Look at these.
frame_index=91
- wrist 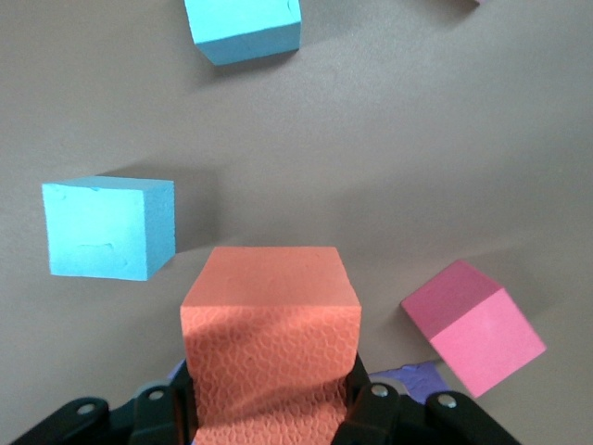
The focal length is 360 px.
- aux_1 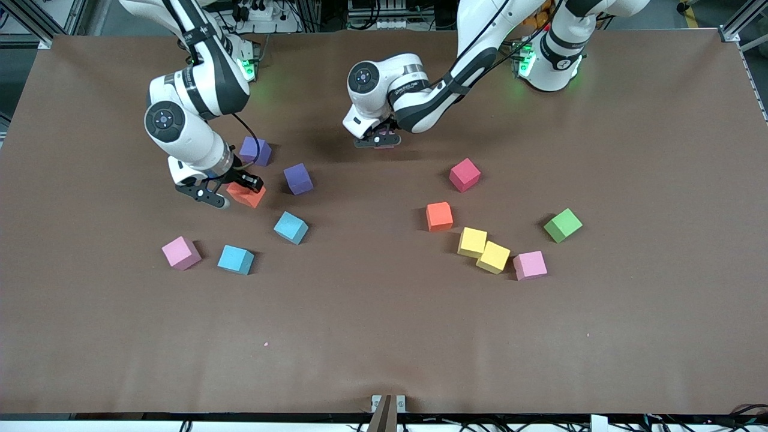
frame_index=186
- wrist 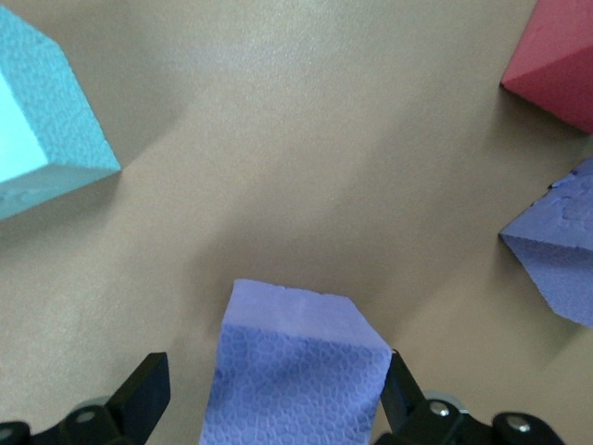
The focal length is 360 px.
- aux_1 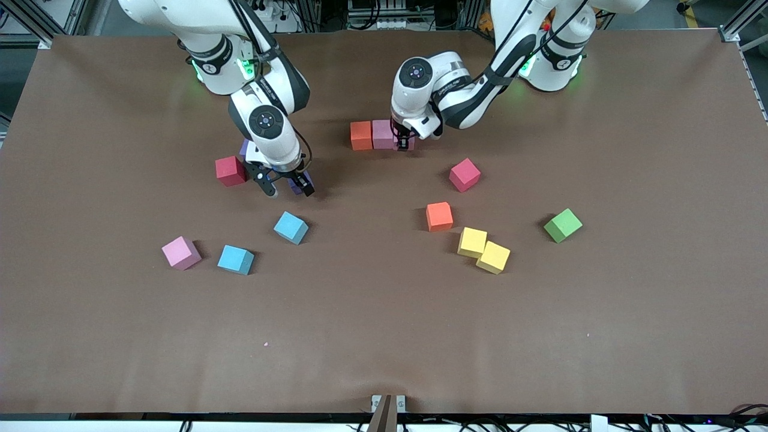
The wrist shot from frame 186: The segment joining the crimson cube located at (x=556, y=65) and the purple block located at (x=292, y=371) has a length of 15.8 cm.
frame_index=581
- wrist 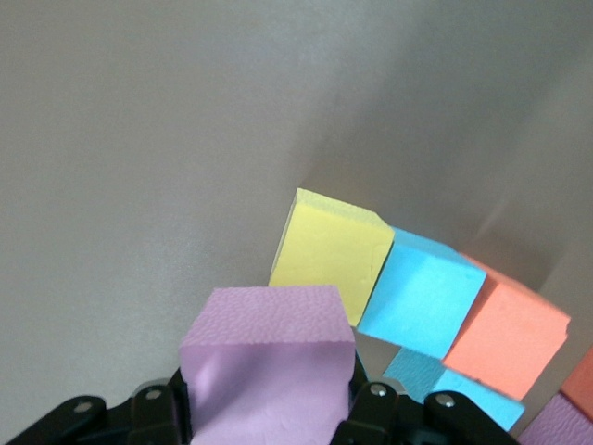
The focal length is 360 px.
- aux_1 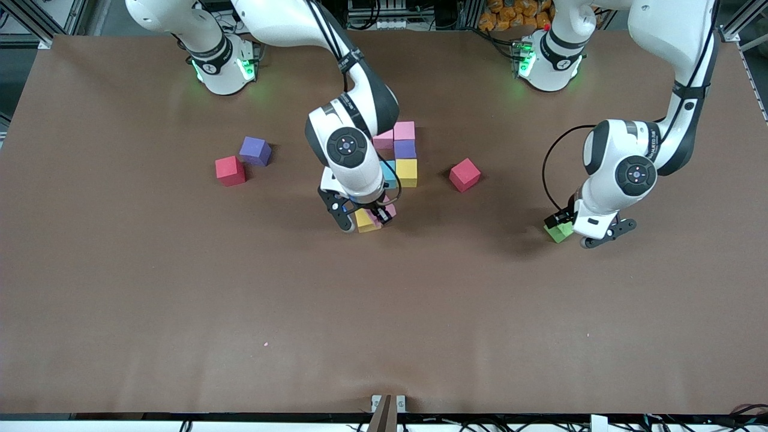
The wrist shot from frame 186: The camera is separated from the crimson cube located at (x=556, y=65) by 14.4 cm.
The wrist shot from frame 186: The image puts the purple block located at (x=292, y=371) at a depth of 11.6 cm.
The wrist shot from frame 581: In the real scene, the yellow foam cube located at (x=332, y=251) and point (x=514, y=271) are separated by 16.3 cm, point to point.
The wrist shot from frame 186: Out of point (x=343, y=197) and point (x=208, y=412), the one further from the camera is point (x=343, y=197).
